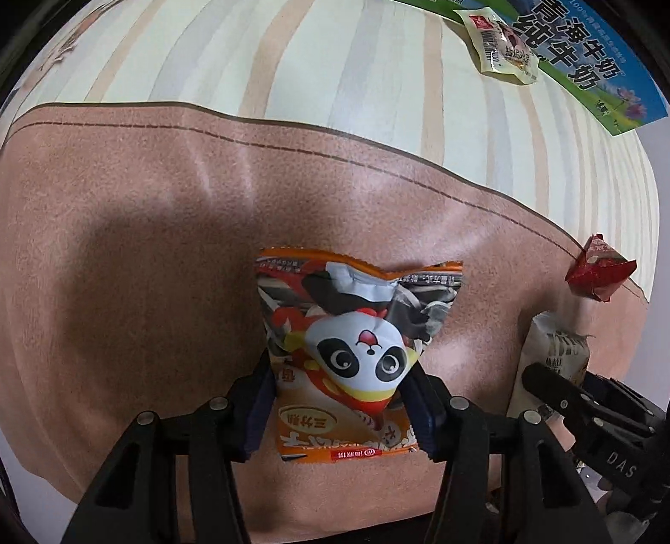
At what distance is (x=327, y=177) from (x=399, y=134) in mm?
42

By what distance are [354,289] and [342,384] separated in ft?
0.113

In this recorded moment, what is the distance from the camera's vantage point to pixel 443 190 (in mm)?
116

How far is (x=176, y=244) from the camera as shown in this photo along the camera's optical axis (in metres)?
0.102

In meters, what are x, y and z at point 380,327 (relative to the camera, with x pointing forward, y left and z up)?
(0.083, -0.015, -0.018)

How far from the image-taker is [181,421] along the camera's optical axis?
6.5 centimetres

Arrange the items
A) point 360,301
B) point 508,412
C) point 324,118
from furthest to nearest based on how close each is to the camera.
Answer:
point 508,412, point 324,118, point 360,301

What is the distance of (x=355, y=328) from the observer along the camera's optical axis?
0.082m

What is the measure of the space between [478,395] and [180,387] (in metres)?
0.173

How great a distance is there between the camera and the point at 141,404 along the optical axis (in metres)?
0.101

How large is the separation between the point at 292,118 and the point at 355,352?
0.331 feet

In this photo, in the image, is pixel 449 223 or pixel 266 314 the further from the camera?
pixel 449 223

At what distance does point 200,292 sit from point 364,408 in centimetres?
8.5

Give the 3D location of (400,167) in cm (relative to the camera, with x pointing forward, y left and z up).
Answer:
(11.2, -3.1, 4.9)

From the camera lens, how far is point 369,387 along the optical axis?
0.275 ft

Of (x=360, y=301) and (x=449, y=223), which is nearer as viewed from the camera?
(x=360, y=301)

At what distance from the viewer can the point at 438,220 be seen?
0.383 feet

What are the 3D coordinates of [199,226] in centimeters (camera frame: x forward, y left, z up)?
(10.4, 6.0, 2.1)

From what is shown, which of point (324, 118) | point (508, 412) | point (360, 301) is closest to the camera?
point (360, 301)

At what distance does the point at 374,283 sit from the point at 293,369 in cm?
4.3

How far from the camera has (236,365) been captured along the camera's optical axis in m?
0.110

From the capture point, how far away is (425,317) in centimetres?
8.7
